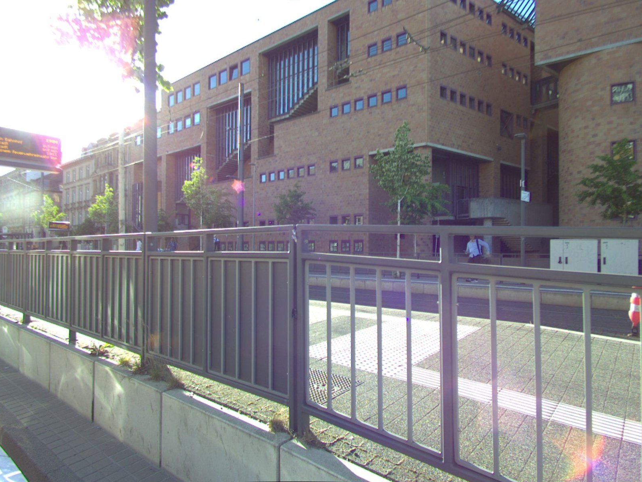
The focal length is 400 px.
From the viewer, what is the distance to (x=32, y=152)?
27.7 feet

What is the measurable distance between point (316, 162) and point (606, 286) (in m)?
25.0

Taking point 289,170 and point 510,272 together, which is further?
point 289,170

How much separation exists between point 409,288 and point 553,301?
366cm

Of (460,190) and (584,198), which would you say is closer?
(584,198)

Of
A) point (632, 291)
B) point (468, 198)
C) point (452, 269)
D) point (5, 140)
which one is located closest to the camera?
point (5, 140)

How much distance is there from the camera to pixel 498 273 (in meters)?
13.6

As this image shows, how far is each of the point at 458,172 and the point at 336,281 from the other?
879 inches

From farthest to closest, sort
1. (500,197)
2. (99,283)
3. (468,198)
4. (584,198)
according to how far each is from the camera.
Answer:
(468,198) > (500,197) > (584,198) > (99,283)

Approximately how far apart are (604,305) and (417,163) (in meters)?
7.83

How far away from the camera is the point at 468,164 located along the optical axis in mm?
33247

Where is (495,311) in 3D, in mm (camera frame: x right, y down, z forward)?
(3807, 1485, 9002)

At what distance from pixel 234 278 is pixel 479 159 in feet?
77.4

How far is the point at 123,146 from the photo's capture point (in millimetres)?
5613

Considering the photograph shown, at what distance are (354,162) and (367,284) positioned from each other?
20.0 meters

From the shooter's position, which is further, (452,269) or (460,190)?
(460,190)

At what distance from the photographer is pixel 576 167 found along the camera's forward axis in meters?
25.9

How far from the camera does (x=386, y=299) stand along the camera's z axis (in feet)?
36.0

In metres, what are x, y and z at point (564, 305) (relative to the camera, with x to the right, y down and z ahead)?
(5.70, 1.47, 9.78)

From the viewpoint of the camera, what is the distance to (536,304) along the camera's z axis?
10.0m

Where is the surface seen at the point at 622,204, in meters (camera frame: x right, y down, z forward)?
(14.17, -1.69, 19.72)

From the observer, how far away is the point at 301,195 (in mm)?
31821

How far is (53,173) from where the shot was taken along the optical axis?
8.82 metres
